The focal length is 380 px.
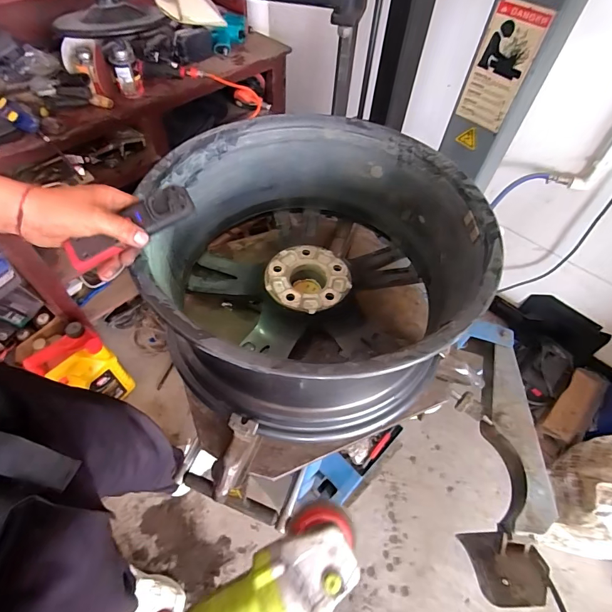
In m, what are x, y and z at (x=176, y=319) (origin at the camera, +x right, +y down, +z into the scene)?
(-0.145, 0.015, 0.419)

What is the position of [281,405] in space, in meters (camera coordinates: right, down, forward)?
(-0.036, 0.142, 0.546)

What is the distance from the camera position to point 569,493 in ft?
3.82

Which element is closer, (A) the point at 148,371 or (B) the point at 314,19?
(B) the point at 314,19

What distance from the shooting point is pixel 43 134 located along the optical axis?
0.88m

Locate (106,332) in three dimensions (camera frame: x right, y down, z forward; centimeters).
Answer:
(-77.5, 10.3, 145.0)

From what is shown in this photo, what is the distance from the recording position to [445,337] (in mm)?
421

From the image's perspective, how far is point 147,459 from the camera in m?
0.82

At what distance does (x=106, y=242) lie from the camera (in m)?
0.42

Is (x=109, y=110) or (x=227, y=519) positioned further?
(x=227, y=519)

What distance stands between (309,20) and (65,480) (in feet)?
4.50

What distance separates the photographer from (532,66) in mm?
683

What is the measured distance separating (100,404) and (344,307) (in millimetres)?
450

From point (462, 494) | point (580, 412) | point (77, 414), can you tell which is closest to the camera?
point (77, 414)

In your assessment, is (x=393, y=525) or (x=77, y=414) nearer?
(x=77, y=414)

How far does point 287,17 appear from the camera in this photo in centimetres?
121.3

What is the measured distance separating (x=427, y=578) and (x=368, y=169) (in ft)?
3.76

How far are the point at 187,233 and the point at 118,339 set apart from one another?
38.88 inches

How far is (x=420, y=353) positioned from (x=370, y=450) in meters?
0.51

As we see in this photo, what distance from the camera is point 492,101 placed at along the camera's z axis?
75.9cm

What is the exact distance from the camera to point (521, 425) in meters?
1.04

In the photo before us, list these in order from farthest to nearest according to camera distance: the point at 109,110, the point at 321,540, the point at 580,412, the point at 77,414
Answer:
the point at 580,412, the point at 109,110, the point at 77,414, the point at 321,540

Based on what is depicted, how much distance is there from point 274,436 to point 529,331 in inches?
53.42
